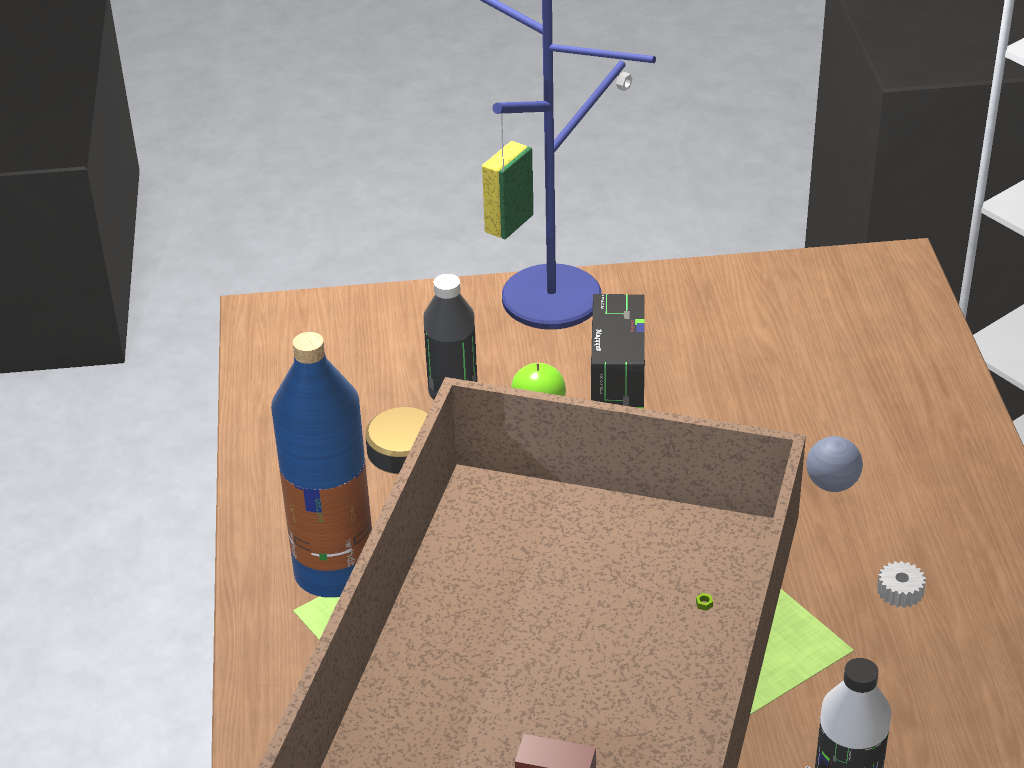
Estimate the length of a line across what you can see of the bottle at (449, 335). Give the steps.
Real size ≈ 5.6 cm
Opposite edges: (425, 337), (474, 334)
Size in the image = √((474 − 425)² + (337 − 334)²) = 49 px
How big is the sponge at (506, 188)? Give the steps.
Real size ≈ 10.6 cm
Opposite edges: (506, 145), (508, 235)
Size in the image = √((508 − 506)² + (235 − 145)²) = 90 px
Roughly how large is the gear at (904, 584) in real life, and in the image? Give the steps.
Real size ≈ 4.7 cm
Opposite edges: (878, 581), (924, 587)
Size in the image = √((924 − 878)² + (587 − 581)²) = 46 px
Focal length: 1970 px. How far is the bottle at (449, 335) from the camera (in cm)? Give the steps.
Distance = focal length × real size / size in the image = 1970 × 5.6 / 49 = 225.1 cm
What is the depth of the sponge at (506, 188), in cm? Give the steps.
Distance = focal length × real size / size in the image = 1970 × 10.6 / 90 = 232.0 cm
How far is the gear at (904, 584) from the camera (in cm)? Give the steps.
Distance = focal length × real size / size in the image = 1970 × 4.7 / 46 = 201.3 cm
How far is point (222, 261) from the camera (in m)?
4.025
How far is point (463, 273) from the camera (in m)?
3.972
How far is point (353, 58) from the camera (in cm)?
464.1
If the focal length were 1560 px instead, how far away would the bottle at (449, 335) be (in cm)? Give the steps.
Distance = focal length × real size / size in the image = 1560 × 5.6 / 49 = 178.3 cm
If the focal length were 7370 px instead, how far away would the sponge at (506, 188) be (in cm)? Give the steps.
Distance = focal length × real size / size in the image = 7370 × 10.6 / 90 = 868.0 cm
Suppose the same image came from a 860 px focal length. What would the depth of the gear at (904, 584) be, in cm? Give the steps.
Distance = focal length × real size / size in the image = 860 × 4.7 / 46 = 87.9 cm
